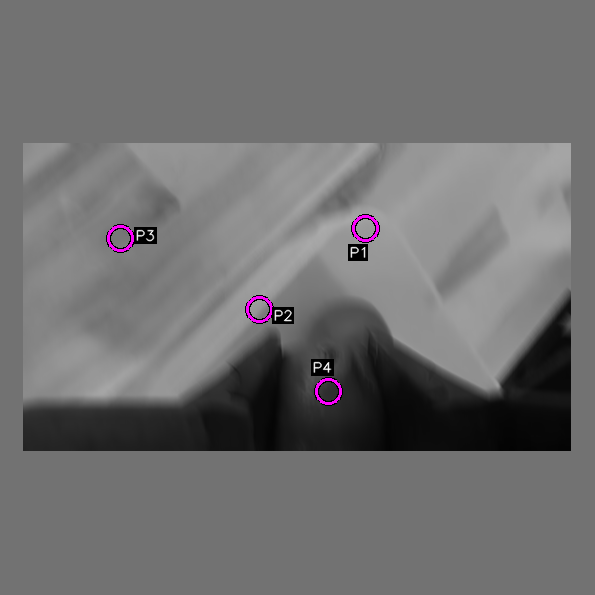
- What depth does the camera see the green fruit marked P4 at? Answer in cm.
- It's roughly 8.0 centimetres from the lens.
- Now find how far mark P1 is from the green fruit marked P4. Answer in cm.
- About 12.3 centimetres, straight-line.
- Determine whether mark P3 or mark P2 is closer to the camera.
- Mark P3.
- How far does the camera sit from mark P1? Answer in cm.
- The depth is 17.4 centimetres.
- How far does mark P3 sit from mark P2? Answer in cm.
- I'd say 7.5 centimetres.
